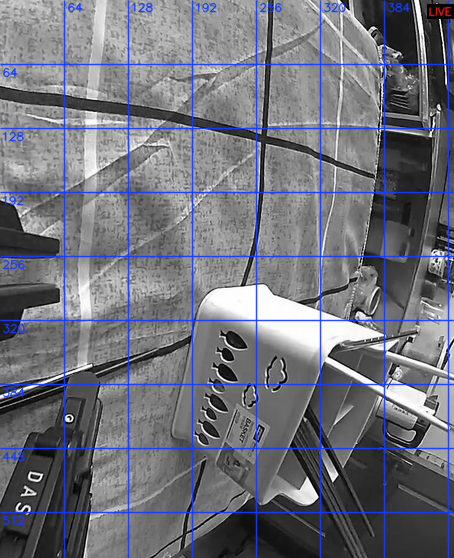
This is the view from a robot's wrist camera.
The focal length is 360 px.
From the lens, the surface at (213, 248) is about 27.0 cm away.
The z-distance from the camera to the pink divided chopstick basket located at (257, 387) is 25.3 cm.
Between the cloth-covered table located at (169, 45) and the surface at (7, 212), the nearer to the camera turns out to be the surface at (7, 212).
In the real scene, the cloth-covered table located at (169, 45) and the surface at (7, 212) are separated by 16.4 cm, point to point.
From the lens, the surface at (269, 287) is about 35.0 cm away.
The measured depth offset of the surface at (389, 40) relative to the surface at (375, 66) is 58.5 cm.
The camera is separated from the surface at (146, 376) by 25.3 cm.
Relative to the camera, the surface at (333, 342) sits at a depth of 22.5 cm.
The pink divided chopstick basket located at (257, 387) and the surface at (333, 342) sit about 6.6 cm from each other.
